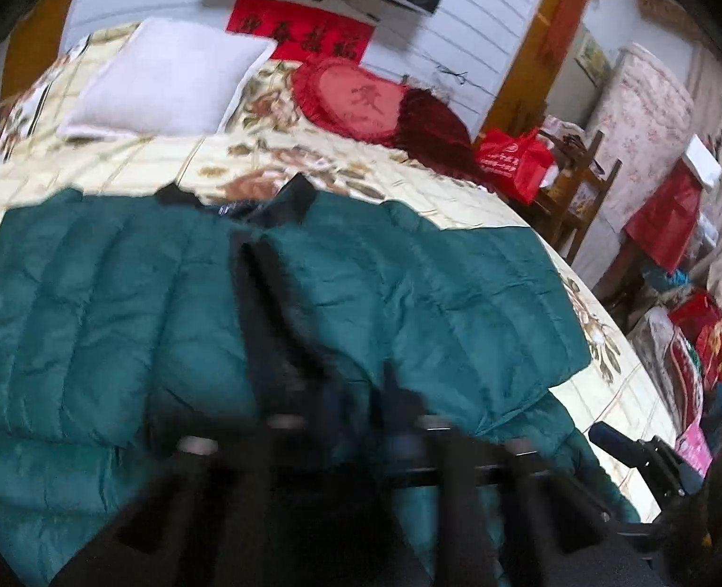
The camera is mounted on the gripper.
What's the z-distance of the point at x=202, y=172 from the camera? Measure in inches. No need to be exact. Say it as you would aloud.
Answer:
Thirteen inches.
Out of the green quilted jacket near x=125, y=293 and the point at x=331, y=164, which one is the farther away?
Answer:
The point at x=331, y=164.
camera to the bed near x=598, y=406 distance pls
Measure in inches. No need to be exact. Say it as you would aloud.
Answer:
Ten inches.
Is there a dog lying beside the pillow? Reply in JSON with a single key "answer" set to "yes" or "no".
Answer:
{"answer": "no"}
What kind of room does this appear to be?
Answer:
A bedroom
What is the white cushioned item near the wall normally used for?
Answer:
Resting the head
